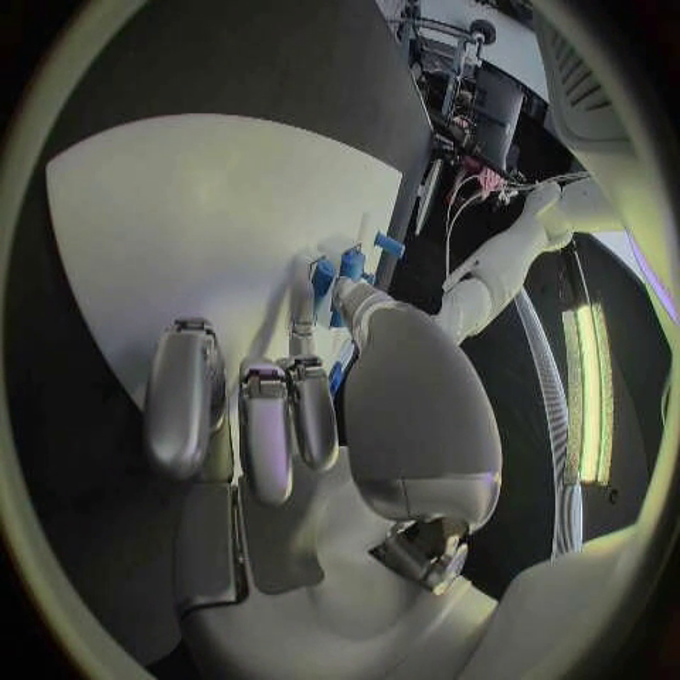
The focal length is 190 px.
the spot at pixel column 340, row 213 observed depth (inches) = 6.0
depth reading for the spot at pixel column 485, row 289 (inches) = 11.0
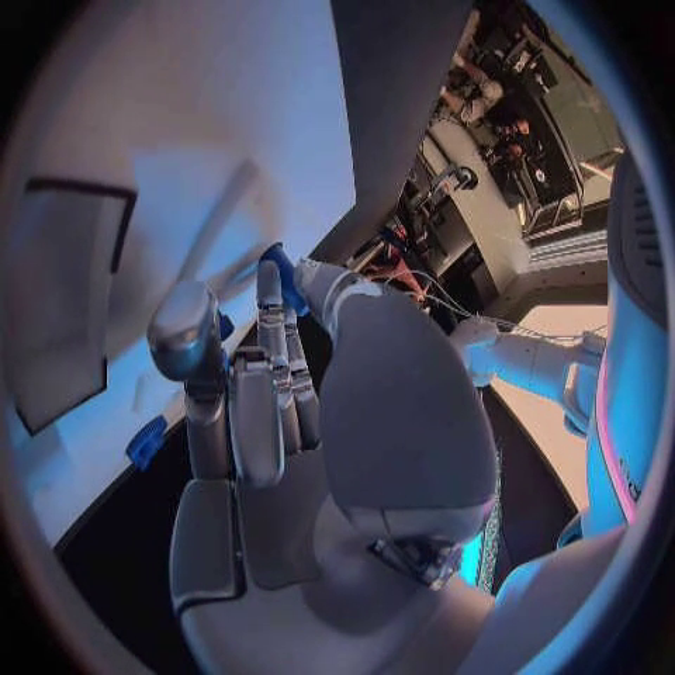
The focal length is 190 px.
the spot at pixel column 411, row 148 observed depth (inches) = 6.8
depth reading for the spot at pixel column 253, row 211 (inches) = 3.4
